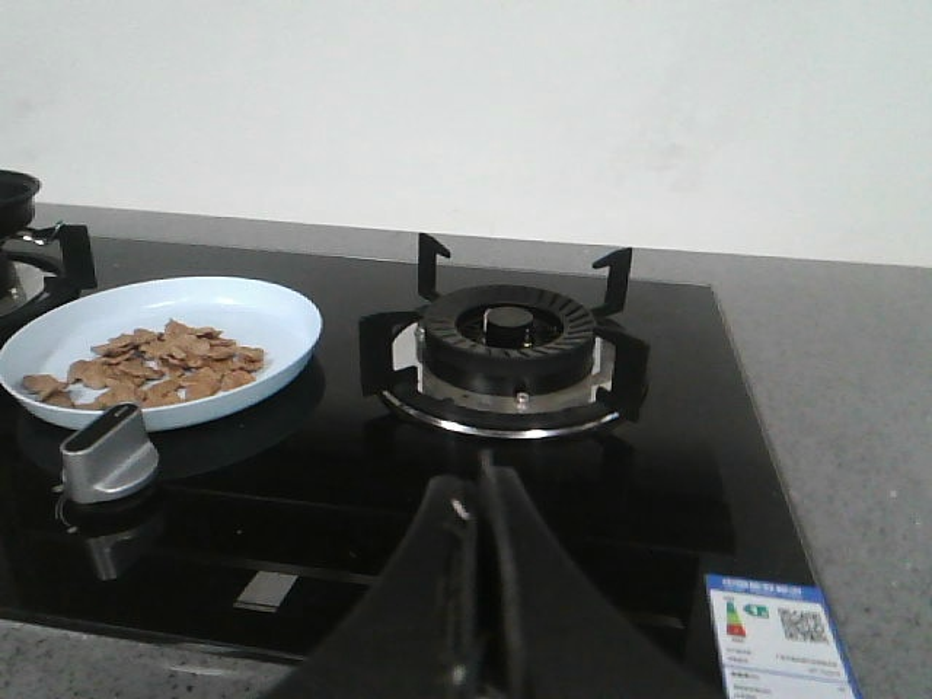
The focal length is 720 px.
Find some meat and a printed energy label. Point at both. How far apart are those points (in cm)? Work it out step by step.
Meat: at (155, 366), depth ≈ 43.8 cm
Printed energy label: at (771, 635), depth ≈ 27.3 cm
Difference across the image ≈ 31.7 cm
Depth difference = 43.8 - 27.3 = 16.5 cm
Straight-line distance = √(difference across the image² + depth difference²) = √(31.7² + 16.5²) = 35.7 cm
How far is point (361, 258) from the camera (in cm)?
64.3
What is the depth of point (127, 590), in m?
0.289
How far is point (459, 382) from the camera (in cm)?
41.6
